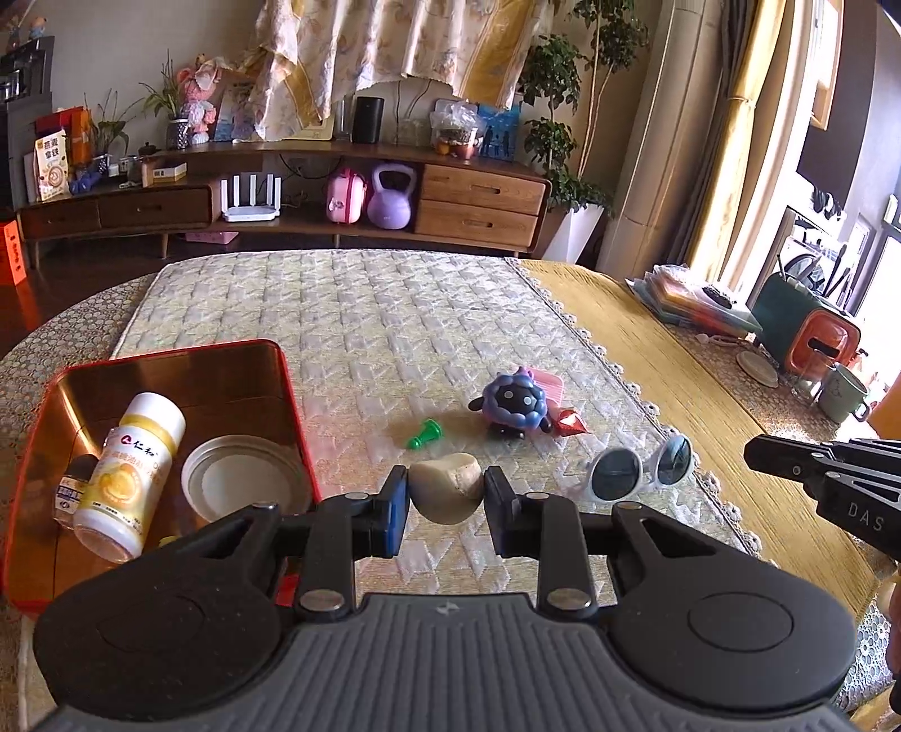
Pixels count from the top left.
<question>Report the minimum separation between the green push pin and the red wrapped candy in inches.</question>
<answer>approx. 3.6 inches</answer>
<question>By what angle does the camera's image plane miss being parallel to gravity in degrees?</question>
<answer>approx. 35 deg</answer>
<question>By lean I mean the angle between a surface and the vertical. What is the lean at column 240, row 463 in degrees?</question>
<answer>approx. 79 deg</answer>
